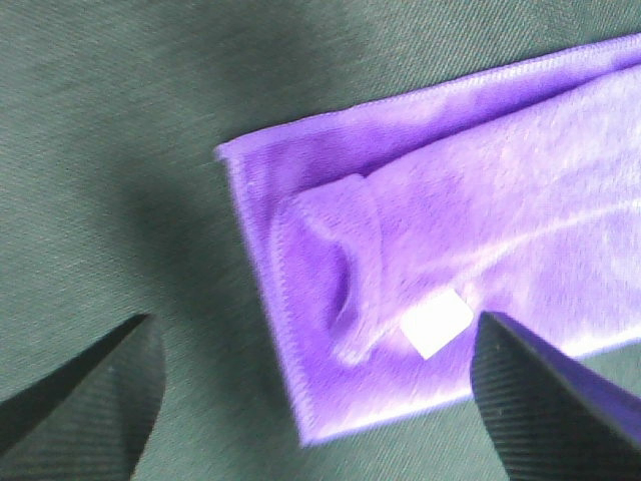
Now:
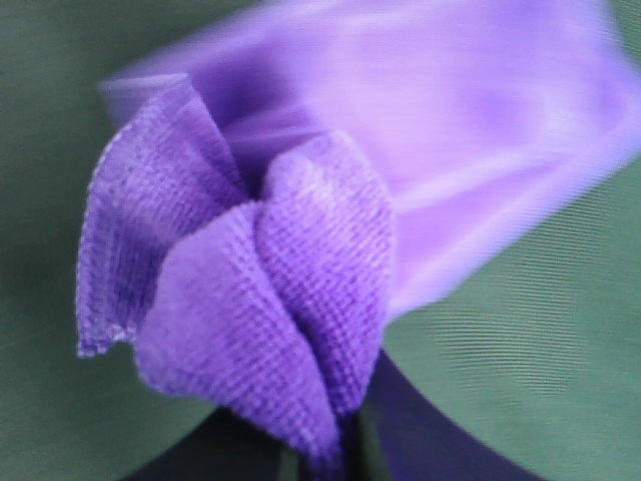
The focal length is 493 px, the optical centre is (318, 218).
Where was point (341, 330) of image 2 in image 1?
moved
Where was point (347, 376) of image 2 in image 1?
moved
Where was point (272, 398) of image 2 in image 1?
moved
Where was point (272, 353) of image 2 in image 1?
moved
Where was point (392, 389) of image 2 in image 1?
on the gripper
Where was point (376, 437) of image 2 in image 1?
on the gripper
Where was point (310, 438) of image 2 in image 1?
moved
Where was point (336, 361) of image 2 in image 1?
moved
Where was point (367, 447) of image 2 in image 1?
on the gripper
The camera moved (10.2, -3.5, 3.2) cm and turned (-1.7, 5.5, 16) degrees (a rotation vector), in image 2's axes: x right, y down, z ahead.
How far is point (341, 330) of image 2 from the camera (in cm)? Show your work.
Same point in image 1: it moved, so can't triangulate
Estimated depth ≈ 8.1 cm
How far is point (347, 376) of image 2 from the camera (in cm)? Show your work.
Same point in image 1: it moved, so can't triangulate
Estimated depth ≈ 8.1 cm
